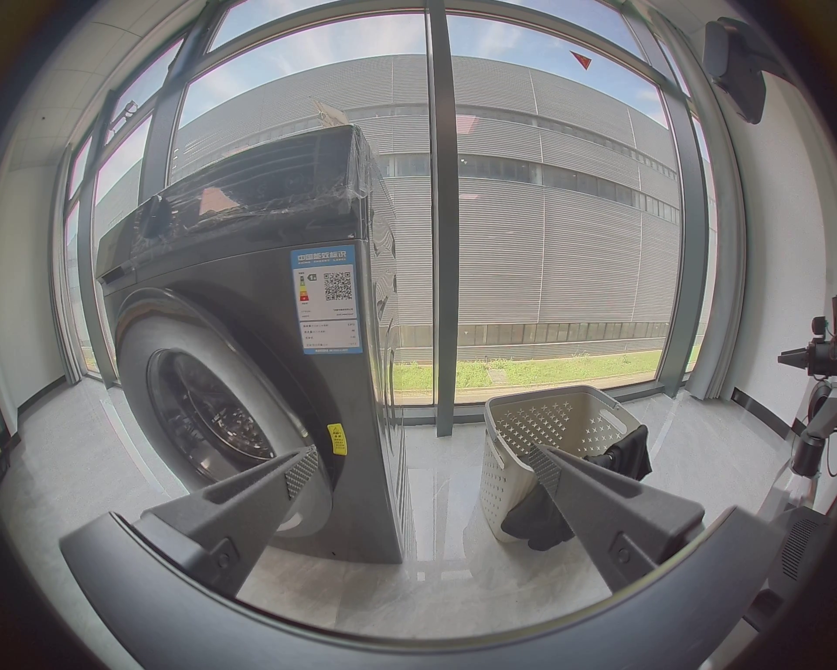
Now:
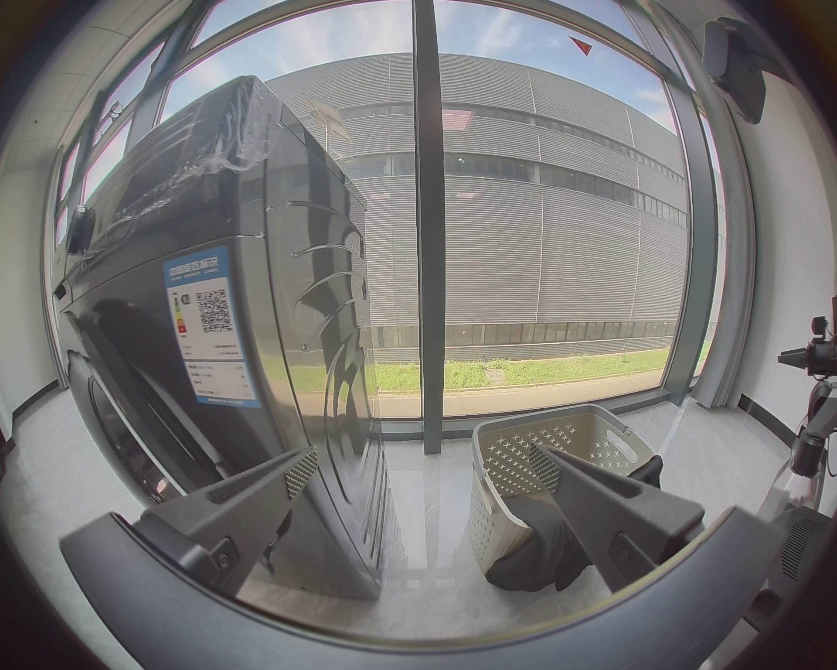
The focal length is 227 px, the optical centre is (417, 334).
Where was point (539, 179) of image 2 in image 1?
[541, 180]
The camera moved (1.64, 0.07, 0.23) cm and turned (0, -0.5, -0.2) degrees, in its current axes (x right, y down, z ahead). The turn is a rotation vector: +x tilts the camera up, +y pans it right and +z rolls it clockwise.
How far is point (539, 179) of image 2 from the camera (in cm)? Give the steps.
Same point in image 1: (541, 180)
Lens distortion: too large to triangulate
Estimated depth ~ 51.8 cm
